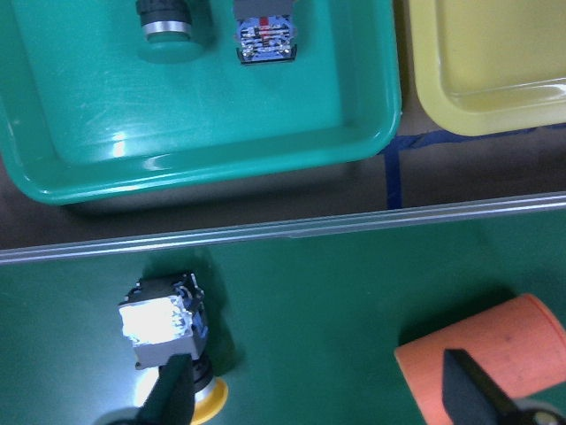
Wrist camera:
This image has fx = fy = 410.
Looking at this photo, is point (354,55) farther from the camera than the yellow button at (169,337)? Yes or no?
Yes.
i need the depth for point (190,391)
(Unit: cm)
It's about 14.1 cm away.
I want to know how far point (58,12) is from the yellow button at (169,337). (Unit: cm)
Close to 21.1 cm.
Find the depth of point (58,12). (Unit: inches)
I'd say 10.1 in.
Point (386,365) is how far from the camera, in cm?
Depth: 24.1 cm.
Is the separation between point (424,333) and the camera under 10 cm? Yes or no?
No.
